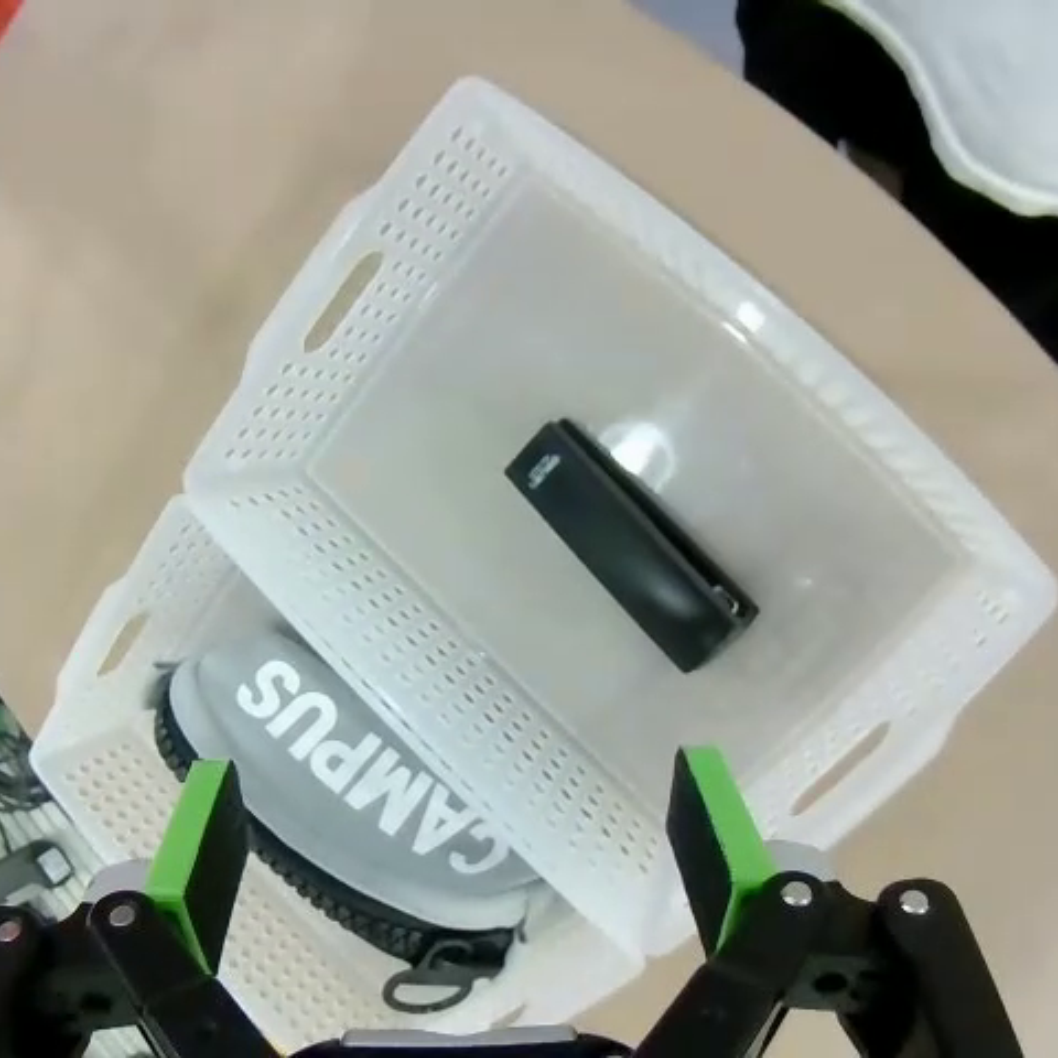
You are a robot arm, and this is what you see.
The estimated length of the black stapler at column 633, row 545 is 10.9 centimeters.
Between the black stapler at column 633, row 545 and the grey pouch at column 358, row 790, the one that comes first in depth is the black stapler.
